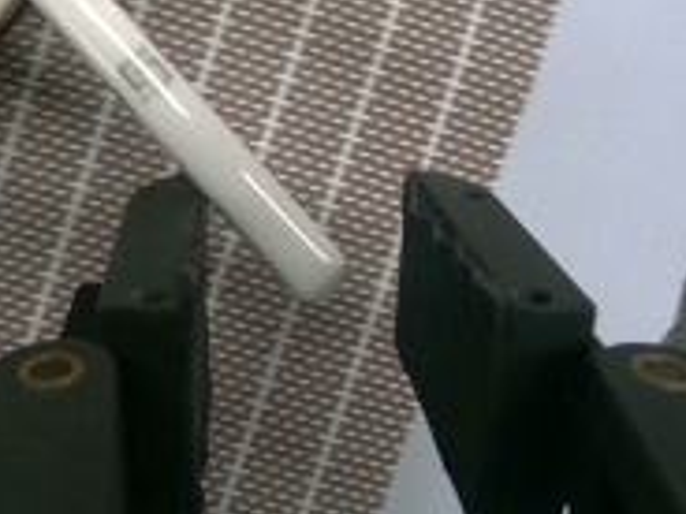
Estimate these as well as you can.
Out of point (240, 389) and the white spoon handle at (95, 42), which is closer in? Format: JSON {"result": "white spoon handle at (95, 42)"}
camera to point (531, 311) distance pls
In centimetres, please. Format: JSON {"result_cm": 7.4}
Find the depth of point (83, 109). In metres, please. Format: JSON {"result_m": 0.124}
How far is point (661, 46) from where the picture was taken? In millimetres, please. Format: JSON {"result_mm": 139}
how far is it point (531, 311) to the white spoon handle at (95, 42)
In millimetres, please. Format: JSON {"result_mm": 51}
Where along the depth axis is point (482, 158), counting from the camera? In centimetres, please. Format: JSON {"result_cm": 13.6}
